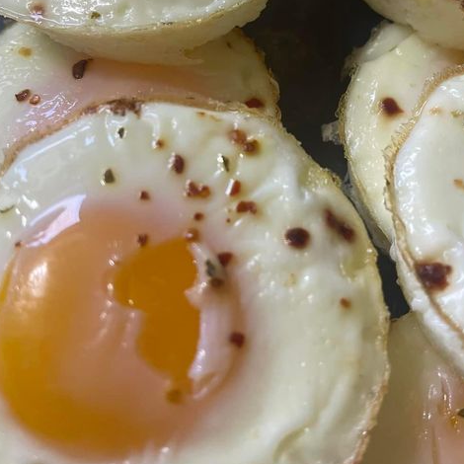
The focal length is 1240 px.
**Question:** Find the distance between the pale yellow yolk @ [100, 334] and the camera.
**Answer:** 177 mm.

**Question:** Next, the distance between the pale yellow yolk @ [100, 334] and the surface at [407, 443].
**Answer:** 53 mm.

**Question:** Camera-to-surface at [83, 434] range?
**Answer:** 177 mm.

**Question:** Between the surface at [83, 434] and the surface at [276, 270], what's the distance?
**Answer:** 36 mm.

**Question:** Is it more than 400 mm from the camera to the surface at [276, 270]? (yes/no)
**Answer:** No.

